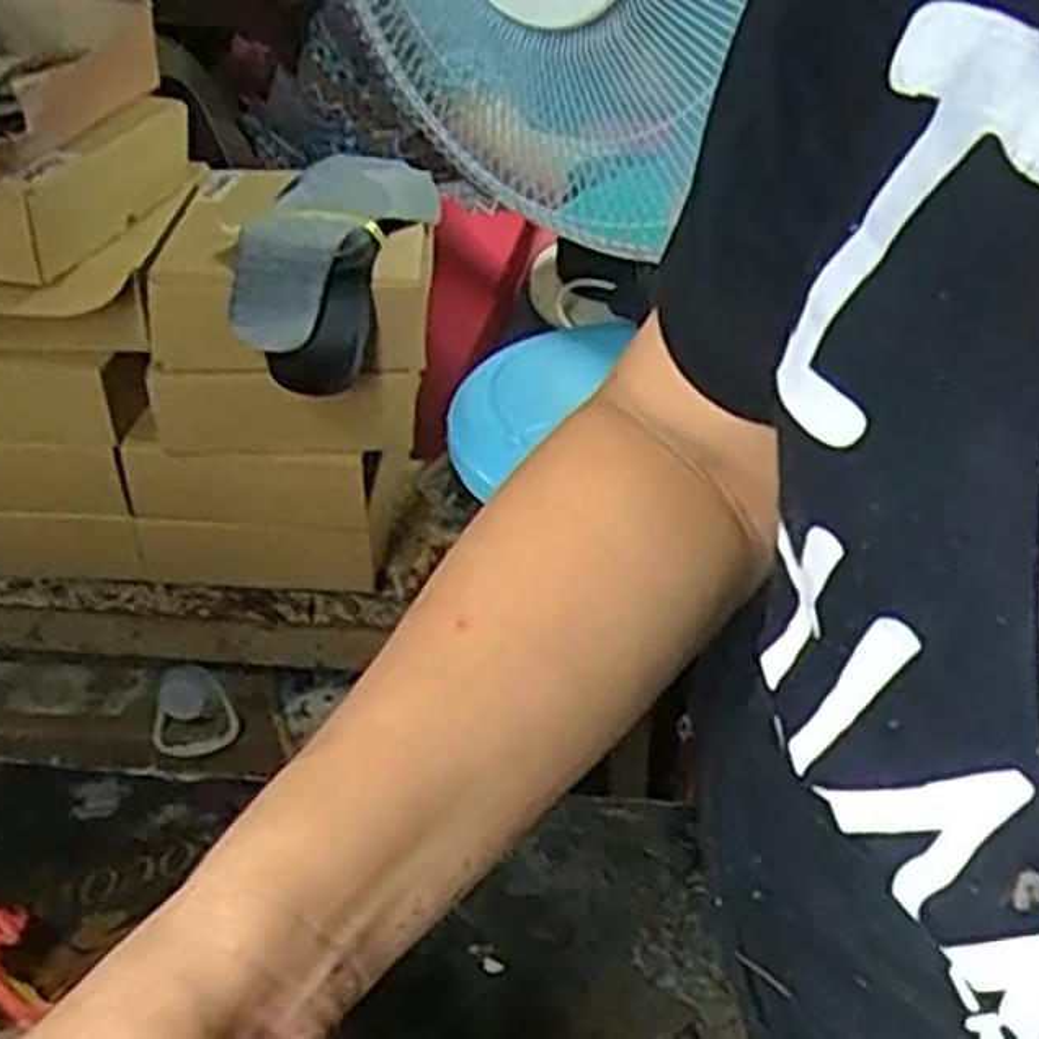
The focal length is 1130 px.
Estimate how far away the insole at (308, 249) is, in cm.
90.5
